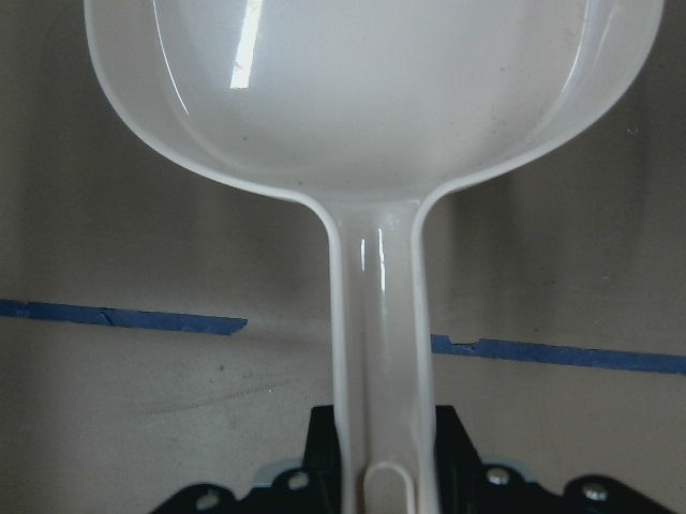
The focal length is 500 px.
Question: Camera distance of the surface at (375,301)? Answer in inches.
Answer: 6.0 in

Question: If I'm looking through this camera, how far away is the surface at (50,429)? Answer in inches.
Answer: 11.5 in

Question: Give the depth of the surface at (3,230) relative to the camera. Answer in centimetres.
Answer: 28.4 cm

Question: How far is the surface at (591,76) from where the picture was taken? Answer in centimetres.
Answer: 19.1 cm

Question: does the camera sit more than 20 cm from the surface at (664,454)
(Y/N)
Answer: Y

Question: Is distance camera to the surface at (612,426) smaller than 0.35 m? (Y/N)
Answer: Y

